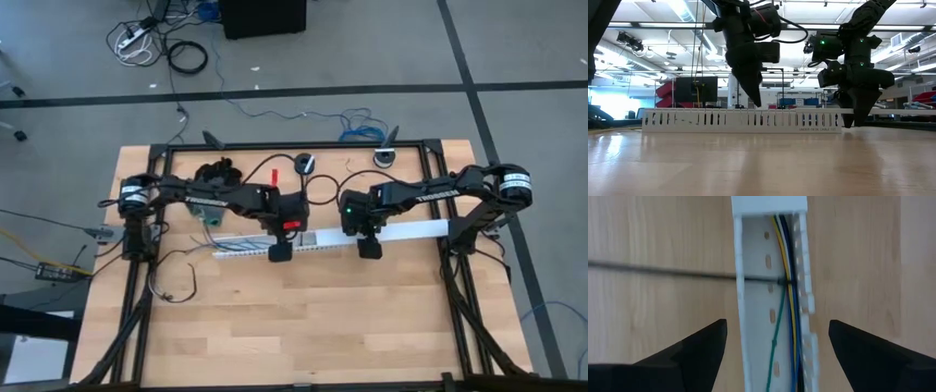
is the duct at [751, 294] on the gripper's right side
no
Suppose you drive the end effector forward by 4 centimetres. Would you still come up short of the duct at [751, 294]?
yes
